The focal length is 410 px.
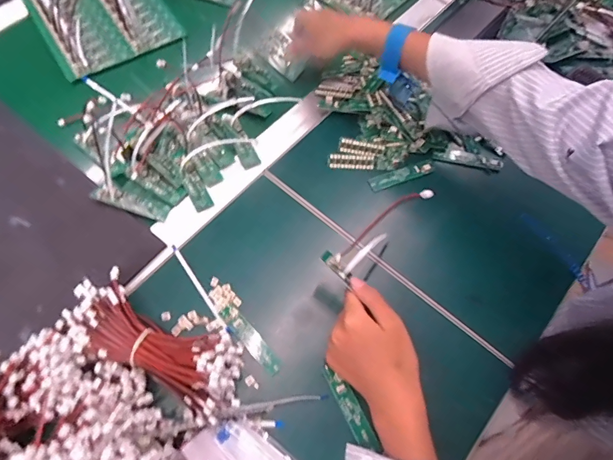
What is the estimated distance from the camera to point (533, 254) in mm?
478

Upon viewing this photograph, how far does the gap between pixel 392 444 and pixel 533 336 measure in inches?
9.18

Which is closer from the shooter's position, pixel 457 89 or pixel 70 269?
pixel 457 89

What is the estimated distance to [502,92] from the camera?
0.36 meters

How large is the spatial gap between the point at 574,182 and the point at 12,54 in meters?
0.70

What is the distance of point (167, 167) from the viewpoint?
1.562 feet

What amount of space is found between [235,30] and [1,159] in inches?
12.32

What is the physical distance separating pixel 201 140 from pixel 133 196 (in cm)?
10.5

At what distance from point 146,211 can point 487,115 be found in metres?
0.37

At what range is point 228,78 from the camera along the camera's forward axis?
0.53 m

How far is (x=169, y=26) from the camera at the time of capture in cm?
57.1

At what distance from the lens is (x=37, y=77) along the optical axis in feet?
1.91

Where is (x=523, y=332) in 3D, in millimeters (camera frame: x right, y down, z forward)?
(249, 118, 467)

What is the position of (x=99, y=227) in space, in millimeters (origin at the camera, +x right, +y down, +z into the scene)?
(-232, -3, 454)

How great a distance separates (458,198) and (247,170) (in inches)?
10.37

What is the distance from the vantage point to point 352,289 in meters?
0.37

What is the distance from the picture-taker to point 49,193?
18.09 inches

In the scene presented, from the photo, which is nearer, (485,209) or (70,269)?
(70,269)

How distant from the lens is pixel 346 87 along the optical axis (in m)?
0.52

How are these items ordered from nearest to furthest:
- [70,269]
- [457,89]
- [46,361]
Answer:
[46,361]
[457,89]
[70,269]

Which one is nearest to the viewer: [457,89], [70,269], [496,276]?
[457,89]

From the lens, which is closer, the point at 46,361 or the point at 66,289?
the point at 46,361

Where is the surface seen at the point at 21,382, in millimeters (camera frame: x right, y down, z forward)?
(-237, 127, 337)
